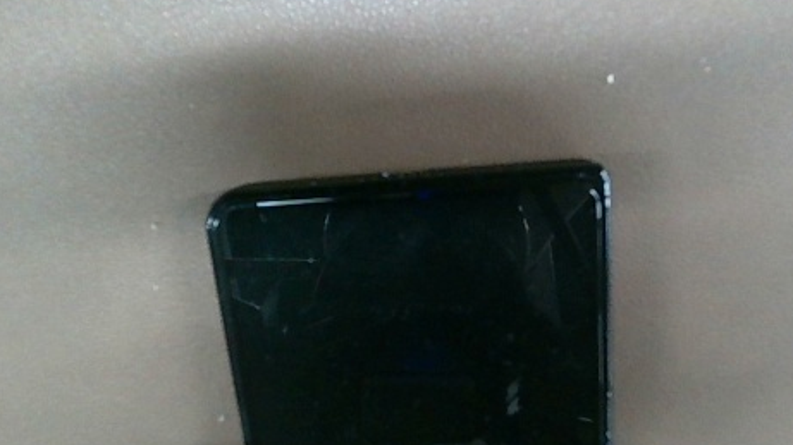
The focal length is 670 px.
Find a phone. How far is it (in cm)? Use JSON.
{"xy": [417, 316], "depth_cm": 12.1}
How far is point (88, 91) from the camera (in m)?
0.117
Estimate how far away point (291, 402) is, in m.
0.123
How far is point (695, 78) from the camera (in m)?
0.120
